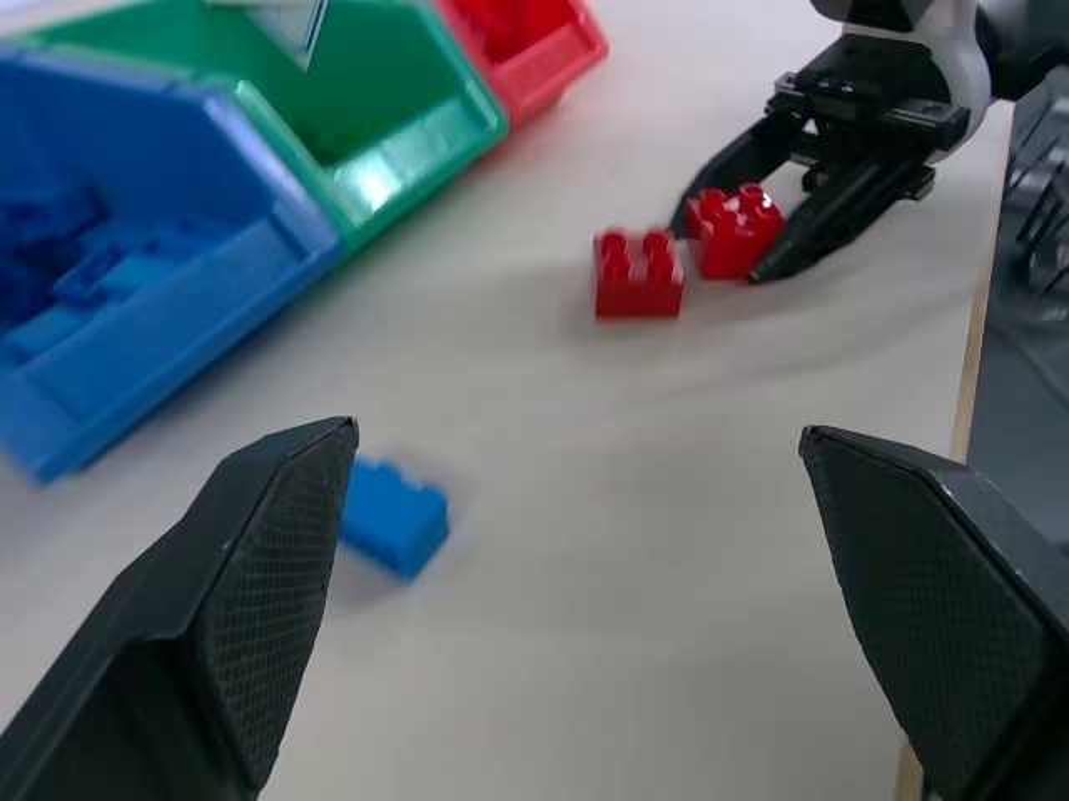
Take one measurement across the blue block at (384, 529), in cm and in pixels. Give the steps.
True size ≈ 2.3 cm
Opposite edges: (370, 558), (409, 482)
Size in pixels = √((409 − 370)² + (558 − 482)²) = 85 px
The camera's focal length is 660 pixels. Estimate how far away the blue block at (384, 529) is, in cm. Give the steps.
Distance = focal length × true size / size in pixels = 660 × 2.3 / 85 = 17.9 cm
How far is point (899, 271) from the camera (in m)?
0.260
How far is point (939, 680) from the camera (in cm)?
6.8
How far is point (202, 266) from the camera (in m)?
0.207
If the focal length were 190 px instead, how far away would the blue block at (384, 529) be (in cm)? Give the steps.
Distance = focal length × true size / size in pixels = 190 × 2.3 / 85 = 5.1 cm
